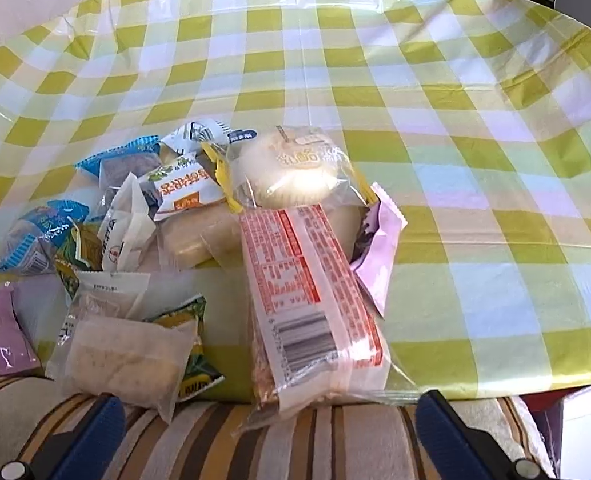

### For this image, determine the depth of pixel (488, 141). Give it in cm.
32.6

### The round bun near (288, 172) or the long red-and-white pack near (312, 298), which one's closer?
long red-and-white pack

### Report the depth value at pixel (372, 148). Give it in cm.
31.4

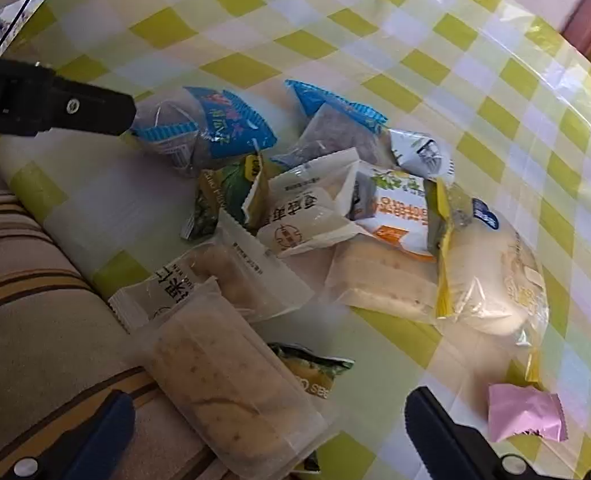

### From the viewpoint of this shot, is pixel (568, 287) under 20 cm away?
no

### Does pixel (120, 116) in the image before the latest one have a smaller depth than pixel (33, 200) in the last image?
no

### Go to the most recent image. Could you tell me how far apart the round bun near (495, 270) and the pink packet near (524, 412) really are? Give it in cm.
8.4

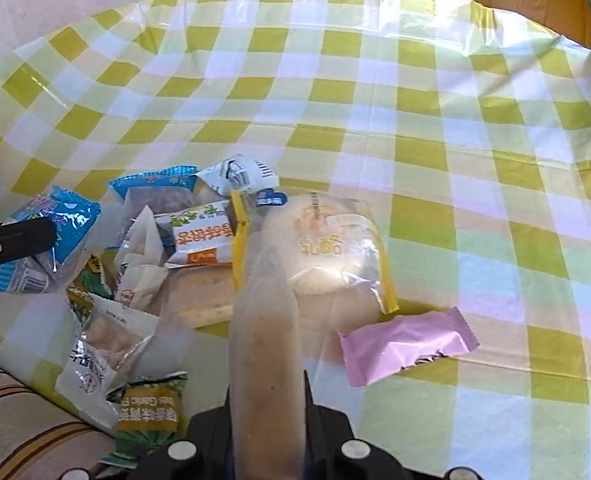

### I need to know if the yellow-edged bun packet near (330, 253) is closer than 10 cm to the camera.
no

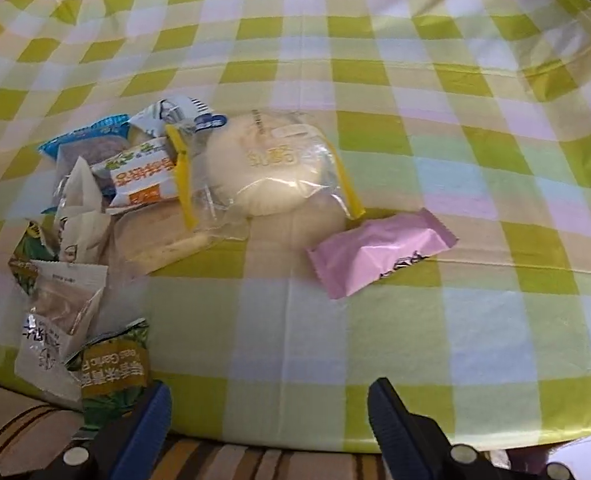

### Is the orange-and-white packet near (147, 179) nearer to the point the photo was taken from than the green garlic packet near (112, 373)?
no

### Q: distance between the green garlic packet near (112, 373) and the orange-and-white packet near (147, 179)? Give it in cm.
11.4

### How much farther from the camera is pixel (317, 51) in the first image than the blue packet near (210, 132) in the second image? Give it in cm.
27.2

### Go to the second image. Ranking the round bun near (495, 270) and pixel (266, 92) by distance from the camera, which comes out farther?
pixel (266, 92)

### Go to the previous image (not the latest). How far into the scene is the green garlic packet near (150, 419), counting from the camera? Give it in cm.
15.8

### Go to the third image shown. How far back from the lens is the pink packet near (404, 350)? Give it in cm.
18.3

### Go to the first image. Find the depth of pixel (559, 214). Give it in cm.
25.6

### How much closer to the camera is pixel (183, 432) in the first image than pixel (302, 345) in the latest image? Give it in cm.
3.8

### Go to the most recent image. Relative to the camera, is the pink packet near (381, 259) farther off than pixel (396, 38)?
no

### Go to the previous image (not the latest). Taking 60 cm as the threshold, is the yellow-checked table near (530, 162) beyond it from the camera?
no

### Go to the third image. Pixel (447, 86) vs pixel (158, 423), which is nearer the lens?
pixel (158, 423)

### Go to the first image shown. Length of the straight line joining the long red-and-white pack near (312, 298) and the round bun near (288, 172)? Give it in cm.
9.2

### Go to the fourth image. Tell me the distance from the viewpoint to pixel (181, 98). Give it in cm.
25.7

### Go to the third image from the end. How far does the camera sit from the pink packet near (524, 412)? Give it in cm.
15.2

